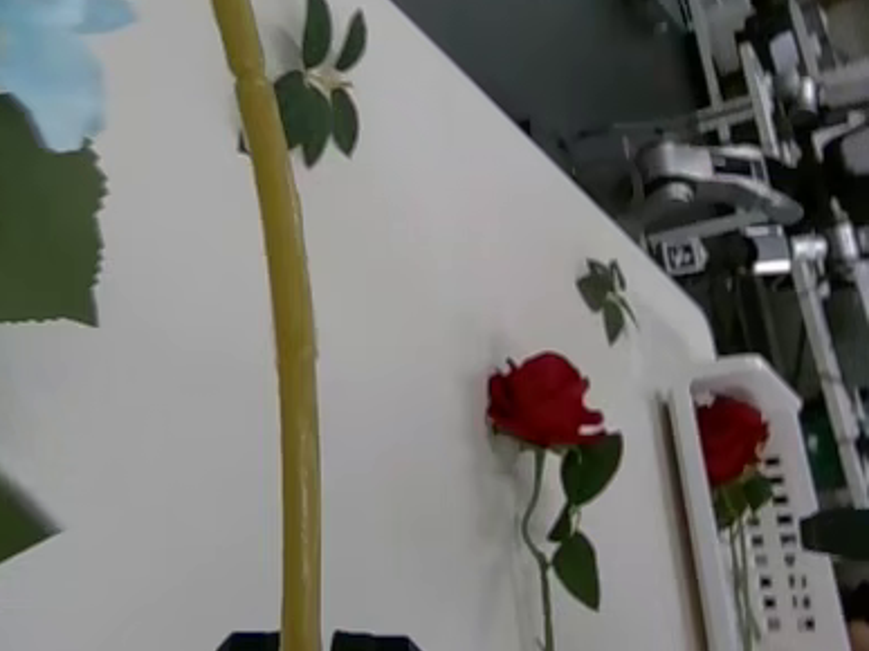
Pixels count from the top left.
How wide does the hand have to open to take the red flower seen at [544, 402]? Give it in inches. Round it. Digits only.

3

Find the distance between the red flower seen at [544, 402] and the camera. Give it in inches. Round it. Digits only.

25

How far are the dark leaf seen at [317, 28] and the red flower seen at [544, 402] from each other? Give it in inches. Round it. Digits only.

12

